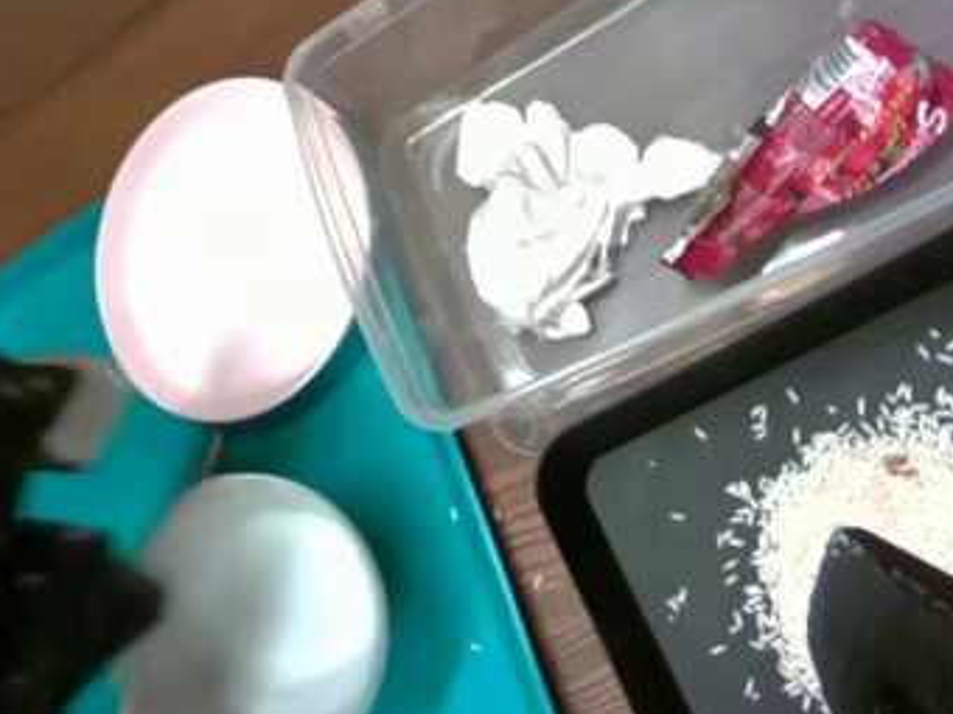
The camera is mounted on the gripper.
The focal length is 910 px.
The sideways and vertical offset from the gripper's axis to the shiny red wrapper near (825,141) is 7.2 inches to the right and 1.8 inches down.
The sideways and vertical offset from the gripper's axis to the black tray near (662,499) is 4.7 inches to the right and 7.3 inches down.
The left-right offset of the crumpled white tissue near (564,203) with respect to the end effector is 3.3 inches to the right.
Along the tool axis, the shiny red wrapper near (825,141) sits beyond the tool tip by 11.2 inches.
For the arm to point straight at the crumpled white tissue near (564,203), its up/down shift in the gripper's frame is 3.2 inches down.
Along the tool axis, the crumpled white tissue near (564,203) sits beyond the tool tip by 12.0 inches.
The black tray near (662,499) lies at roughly 15.0 inches from the camera.
